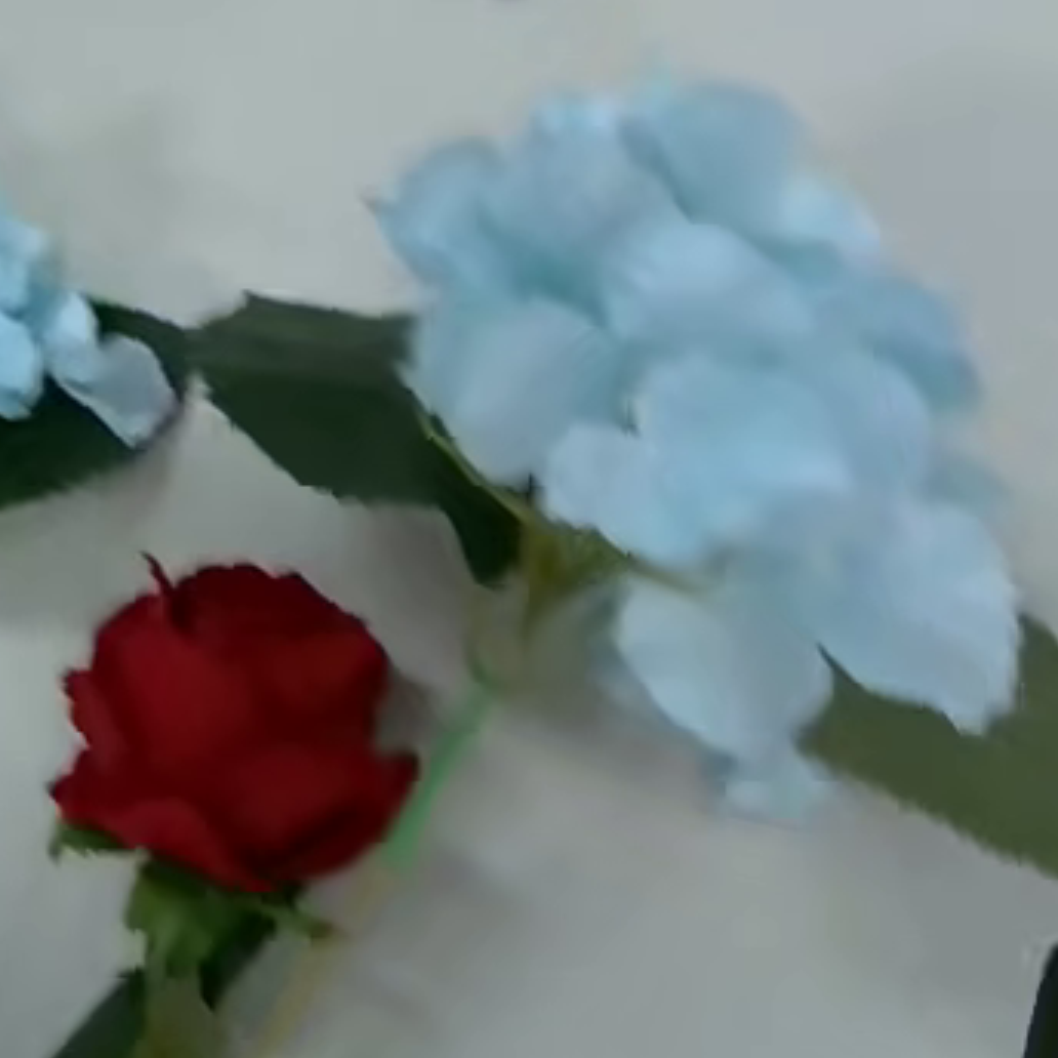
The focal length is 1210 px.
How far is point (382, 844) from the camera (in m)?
0.288
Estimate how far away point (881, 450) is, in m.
0.174
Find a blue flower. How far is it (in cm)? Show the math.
Location: (672, 330)
Opposite edges: (521, 140), (968, 727)
Apparent size = √((968 - 521)² + (727 - 140)²) = 738 px
Real size ≈ 10.8 cm
Depth = focal length × real size / apparent size = 1210 × 10.8 / 738 = 17.7 cm
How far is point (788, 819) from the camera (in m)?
0.253
